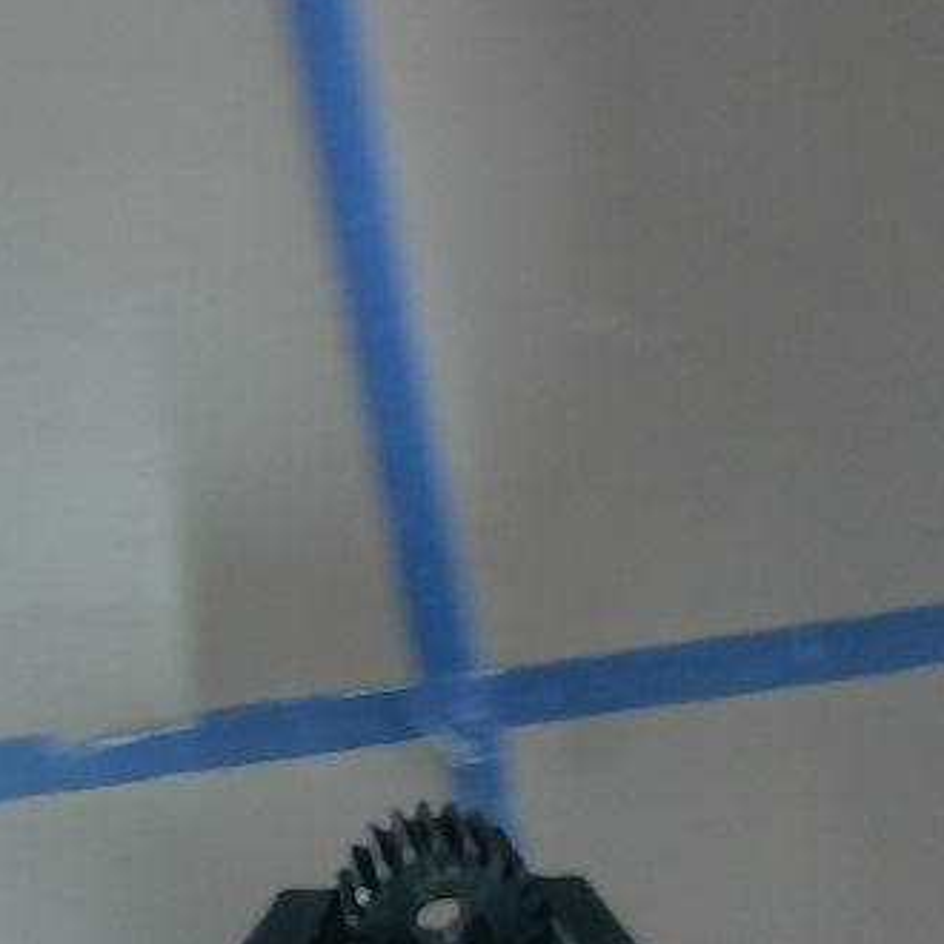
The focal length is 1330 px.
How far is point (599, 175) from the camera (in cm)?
19.8
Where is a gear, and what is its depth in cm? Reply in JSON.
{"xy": [439, 893], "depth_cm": 14.2}
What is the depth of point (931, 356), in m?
0.202
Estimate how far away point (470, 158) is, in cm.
19.7
